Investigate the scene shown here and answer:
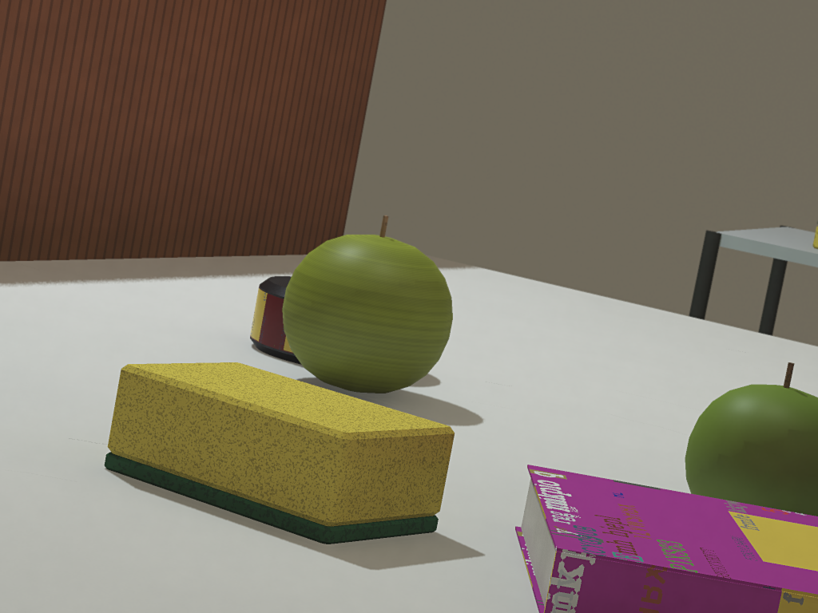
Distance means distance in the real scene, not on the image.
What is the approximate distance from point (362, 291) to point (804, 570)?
36.8cm

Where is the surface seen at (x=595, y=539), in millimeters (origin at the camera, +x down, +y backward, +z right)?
(76, -839, 61)

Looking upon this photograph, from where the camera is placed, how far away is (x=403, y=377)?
1192 mm

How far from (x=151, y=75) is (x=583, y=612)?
2.997 ft

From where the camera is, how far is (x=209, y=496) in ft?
2.952

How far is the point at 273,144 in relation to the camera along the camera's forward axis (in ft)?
6.015

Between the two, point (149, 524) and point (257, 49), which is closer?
point (149, 524)

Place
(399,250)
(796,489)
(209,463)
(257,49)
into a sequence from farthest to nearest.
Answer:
(257,49) → (399,250) → (796,489) → (209,463)

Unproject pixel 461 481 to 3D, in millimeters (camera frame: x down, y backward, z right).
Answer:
(71, -1034, 21)

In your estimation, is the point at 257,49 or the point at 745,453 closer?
the point at 745,453

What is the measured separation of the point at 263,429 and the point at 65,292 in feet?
1.634

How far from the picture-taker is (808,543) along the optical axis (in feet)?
2.962

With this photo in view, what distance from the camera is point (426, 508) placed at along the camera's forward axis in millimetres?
916

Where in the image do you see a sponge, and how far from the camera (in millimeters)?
[279, 450], 882 millimeters

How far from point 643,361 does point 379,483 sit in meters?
0.660

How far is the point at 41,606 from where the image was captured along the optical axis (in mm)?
725

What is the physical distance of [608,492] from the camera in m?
0.928

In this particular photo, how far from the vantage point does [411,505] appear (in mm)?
908
